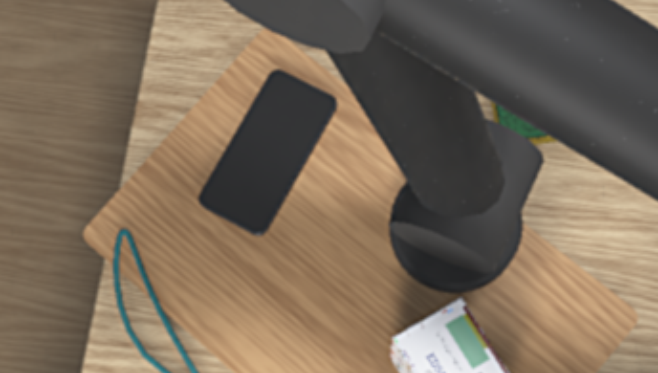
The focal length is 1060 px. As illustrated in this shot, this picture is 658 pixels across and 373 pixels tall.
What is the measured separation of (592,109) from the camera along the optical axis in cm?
47.3

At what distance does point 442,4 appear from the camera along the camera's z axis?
1.502 feet

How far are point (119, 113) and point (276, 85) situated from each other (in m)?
0.900

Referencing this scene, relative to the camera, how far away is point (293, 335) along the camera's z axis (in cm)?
93.0

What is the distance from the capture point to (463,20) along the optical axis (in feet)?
1.509

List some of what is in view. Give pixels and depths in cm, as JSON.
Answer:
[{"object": "phone", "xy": [268, 152], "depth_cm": 96.4}]

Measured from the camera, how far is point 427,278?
903mm

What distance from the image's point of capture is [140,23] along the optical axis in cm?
186.1

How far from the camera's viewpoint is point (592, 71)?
0.467 m

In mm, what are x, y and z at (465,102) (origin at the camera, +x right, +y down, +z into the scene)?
(80, -49, 635)

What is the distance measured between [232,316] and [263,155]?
5.85 inches

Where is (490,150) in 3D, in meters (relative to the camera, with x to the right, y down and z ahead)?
(0.107, -0.024, 0.715)

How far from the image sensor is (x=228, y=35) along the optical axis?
3.296ft
